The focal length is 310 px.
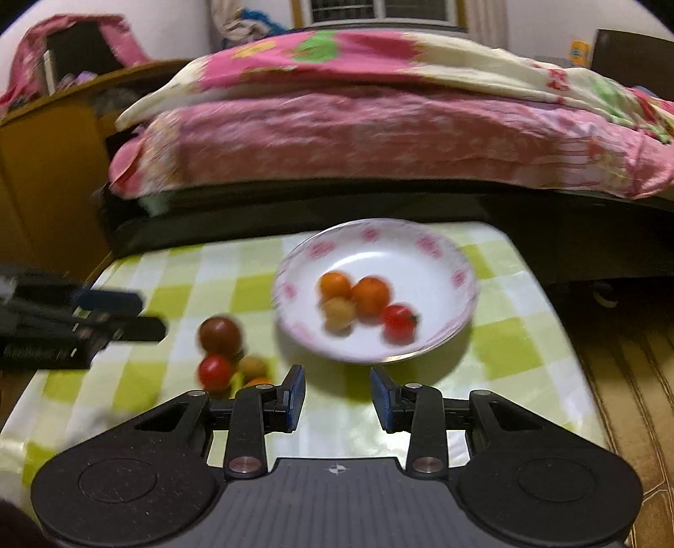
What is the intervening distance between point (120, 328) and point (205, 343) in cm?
9.4

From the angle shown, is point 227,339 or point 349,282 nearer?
point 227,339

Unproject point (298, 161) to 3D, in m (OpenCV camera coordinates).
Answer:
(-0.046, -0.158, 0.337)

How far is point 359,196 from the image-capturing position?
352 mm

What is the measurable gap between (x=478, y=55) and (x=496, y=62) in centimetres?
2.7

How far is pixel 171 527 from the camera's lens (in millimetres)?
34

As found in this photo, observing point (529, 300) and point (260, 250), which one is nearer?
point (529, 300)

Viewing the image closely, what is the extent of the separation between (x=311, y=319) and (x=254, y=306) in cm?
7.1

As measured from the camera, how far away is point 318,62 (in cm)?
34.4

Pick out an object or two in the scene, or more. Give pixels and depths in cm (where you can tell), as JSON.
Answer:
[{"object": "small red tomato", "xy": [216, 372], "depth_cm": 22.8}, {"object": "wooden cabinet", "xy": [51, 177]}, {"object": "tan fruit", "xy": [254, 366], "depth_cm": 23.8}, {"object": "dark brown-red tomato", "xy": [219, 335], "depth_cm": 24.4}]

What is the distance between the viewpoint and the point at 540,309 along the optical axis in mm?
257

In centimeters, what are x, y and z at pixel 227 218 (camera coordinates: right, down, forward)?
(-14.1, -10.2, 37.5)

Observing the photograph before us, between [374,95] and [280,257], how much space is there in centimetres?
22.4

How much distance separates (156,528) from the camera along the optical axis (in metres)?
0.03

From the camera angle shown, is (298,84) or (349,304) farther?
(298,84)

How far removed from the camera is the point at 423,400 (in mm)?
88

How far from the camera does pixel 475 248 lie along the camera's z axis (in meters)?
0.33

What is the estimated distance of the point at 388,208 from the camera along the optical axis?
1.181 feet
